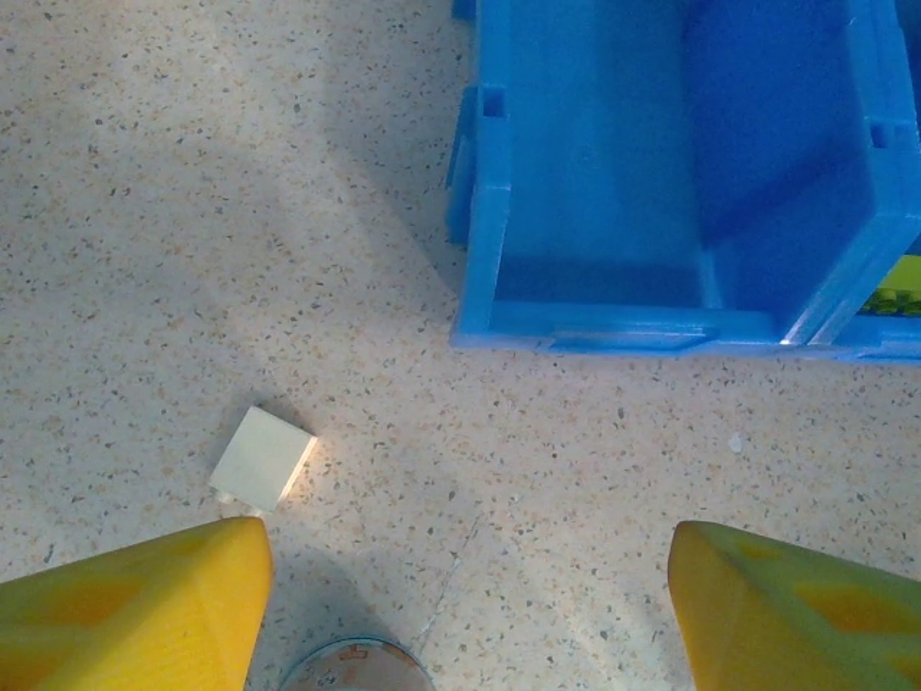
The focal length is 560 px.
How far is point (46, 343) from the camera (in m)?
0.258
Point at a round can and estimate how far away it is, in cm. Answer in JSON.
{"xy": [353, 662], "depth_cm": 21.7}
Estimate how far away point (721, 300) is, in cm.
29.1
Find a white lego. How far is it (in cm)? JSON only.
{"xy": [266, 452], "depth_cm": 24.6}
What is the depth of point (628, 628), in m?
0.264
